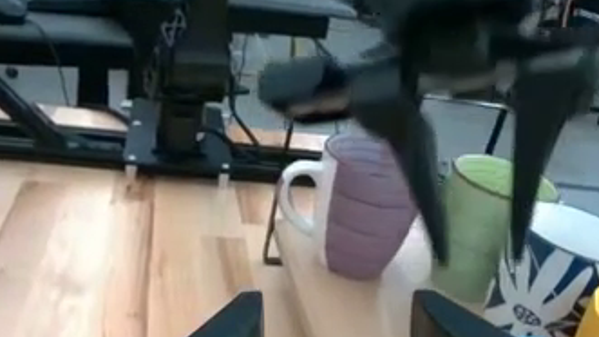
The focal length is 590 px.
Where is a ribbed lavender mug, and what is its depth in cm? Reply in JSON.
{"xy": [359, 223], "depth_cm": 45.7}
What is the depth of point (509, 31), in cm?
24.0
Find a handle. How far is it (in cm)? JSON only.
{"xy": [306, 169], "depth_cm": 46.8}
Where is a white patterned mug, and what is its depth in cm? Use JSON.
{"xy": [585, 254], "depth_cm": 37.5}
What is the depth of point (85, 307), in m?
0.470
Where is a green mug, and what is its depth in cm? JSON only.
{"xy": [476, 189], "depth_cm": 44.8}
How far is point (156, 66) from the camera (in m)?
0.644
